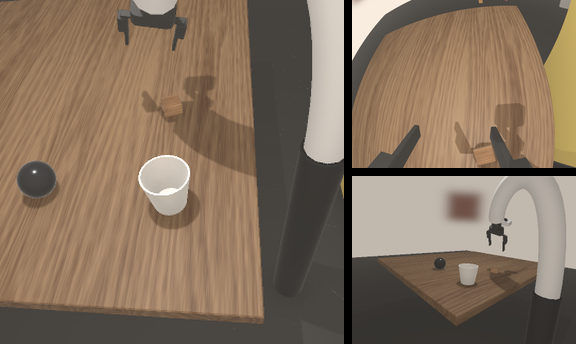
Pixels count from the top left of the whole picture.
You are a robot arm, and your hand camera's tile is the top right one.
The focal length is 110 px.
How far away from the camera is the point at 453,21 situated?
483 mm

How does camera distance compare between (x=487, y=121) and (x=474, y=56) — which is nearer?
(x=487, y=121)

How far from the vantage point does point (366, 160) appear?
0.27 meters

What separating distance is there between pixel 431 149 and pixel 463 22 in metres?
0.51

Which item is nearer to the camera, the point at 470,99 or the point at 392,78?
the point at 470,99

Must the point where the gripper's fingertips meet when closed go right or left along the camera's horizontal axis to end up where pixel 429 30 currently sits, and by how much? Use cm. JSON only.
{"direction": "left", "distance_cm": 15.8}

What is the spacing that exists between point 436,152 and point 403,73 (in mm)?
327

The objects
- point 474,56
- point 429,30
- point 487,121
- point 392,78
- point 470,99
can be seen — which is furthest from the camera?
point 429,30

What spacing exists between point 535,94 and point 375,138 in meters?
0.57

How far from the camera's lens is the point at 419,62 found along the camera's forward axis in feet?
1.34

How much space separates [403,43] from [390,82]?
232mm

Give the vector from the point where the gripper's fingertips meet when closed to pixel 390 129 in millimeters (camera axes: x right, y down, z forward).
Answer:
(-241, 99, 180)

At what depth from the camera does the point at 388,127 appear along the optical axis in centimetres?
31.7

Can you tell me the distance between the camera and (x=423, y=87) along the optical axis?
35.0 centimetres

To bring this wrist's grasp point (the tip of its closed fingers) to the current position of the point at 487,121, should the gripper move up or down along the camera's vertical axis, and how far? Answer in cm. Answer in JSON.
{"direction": "down", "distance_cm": 3.0}

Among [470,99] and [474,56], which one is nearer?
[470,99]

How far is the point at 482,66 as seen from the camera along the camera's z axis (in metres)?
0.33

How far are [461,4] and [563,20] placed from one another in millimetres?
1895

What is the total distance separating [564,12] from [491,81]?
2.34 m

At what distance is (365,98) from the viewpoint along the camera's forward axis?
0.42 m

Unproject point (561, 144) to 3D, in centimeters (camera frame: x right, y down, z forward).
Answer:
(67.5, 42.5, 48.9)

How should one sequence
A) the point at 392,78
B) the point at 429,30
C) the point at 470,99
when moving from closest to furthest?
the point at 470,99, the point at 392,78, the point at 429,30

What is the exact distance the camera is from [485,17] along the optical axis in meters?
0.44

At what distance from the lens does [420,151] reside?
0.26m

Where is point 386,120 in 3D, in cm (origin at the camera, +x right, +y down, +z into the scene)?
(-28.9, 13.4, 33.2)

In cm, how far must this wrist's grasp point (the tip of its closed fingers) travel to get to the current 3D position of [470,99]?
16.9

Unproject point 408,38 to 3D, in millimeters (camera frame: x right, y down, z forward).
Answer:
(-305, -250, 527)
